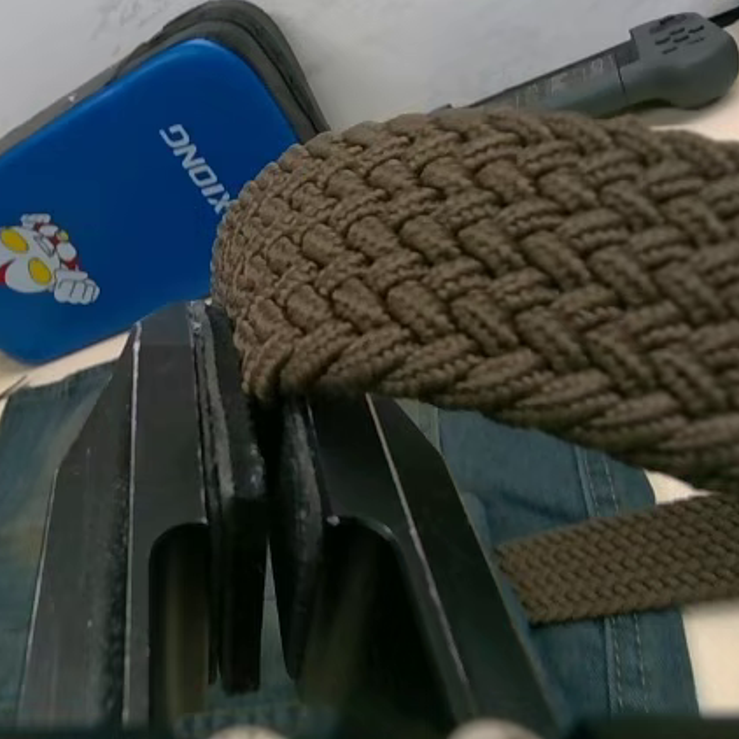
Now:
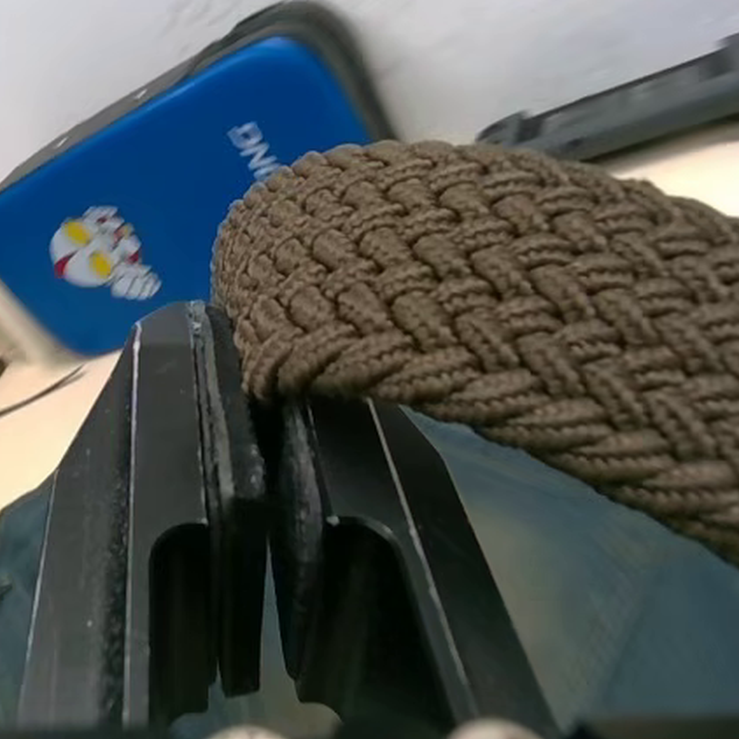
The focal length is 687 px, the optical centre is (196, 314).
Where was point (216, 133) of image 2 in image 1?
[147, 135]
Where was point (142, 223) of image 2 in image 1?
[76, 228]
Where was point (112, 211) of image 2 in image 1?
[47, 217]
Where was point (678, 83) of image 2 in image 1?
[590, 73]
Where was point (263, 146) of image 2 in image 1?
[192, 147]
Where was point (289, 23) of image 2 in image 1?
[214, 23]
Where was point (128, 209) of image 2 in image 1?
[61, 214]
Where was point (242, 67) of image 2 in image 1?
[168, 68]
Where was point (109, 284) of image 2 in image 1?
[51, 290]
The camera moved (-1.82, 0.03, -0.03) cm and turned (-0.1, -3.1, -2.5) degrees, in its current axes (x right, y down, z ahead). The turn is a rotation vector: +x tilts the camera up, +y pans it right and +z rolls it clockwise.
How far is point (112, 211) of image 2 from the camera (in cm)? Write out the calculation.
Match in image 1: (47, 217)
Lens distortion: small
Without the rotation = (47, 217) rotated by (0.1, 3.1, 2.5) degrees = (90, 211)
Shift in x = 90 − 112 = -22 px
Pixels from centre = 90 − 196 = -106 px
Depth = (focal length × move right − pixels from centre × move ahead) ÷ shift = (687 × (-1.82) − (-106) × (-0.03)) ÷ (-22) = (-1250.34 − 3.18) ÷ (-22) = -1253.52 ÷ (-22) = 57.0 cm
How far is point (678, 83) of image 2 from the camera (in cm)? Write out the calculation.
Match in image 1: (590, 73)
Lens distortion: too large to triangulate
Estimated depth ≈ 43.5 cm
